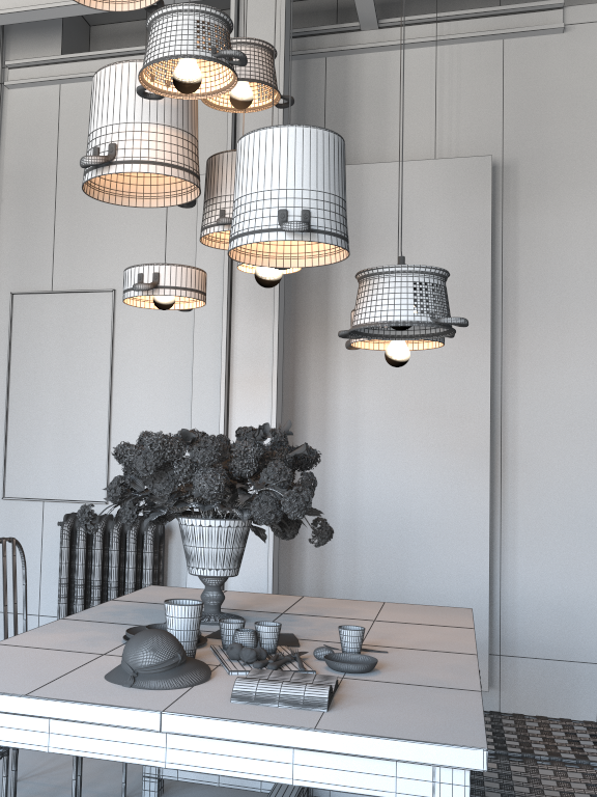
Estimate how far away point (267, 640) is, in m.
2.369
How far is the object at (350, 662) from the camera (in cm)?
227.7
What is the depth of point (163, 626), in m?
2.543
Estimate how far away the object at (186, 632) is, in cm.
235.1
